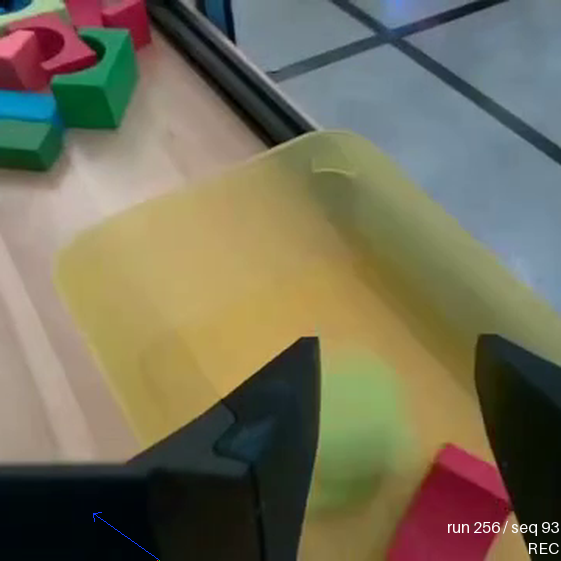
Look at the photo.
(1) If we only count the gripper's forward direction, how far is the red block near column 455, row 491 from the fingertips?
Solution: 3.3 cm
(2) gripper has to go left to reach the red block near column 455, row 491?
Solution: No
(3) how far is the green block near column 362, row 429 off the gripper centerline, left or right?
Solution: Left 0.4 cm
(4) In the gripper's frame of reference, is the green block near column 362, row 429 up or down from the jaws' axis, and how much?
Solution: Down 6.6 cm
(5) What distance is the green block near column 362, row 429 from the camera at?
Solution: 19.3 cm
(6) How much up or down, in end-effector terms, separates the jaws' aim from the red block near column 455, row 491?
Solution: Down 6.7 cm
